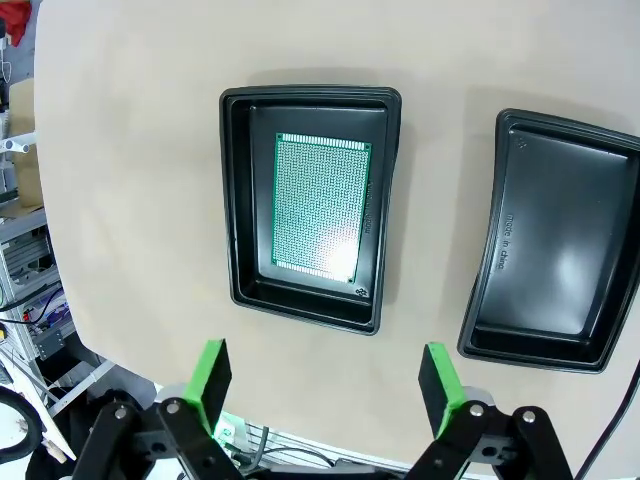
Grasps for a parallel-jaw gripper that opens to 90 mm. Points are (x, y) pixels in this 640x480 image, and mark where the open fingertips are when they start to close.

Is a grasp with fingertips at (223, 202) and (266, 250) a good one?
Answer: No

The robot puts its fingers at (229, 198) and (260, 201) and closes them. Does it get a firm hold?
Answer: Yes

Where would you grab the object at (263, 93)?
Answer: [[364, 209], [412, 218]]

